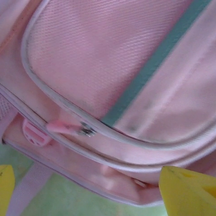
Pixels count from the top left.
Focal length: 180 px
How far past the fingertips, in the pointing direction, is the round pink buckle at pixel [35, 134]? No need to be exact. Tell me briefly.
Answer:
It's 71 mm.
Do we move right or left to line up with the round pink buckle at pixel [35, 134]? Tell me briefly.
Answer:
I'd say left.
